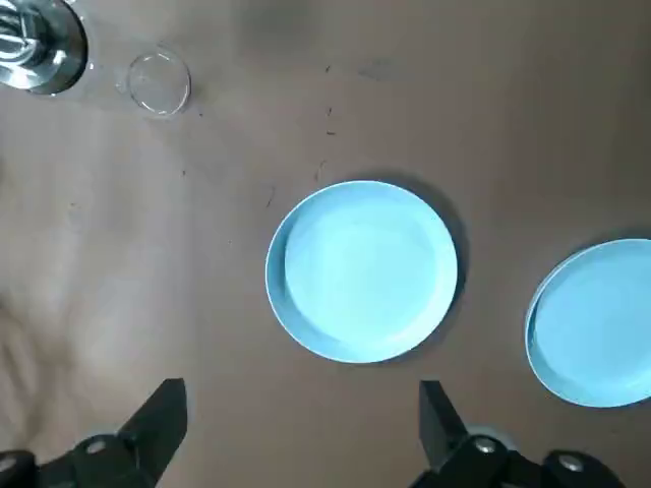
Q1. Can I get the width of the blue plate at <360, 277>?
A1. 18.8 cm

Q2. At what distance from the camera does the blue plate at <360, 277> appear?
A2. 39.9 cm

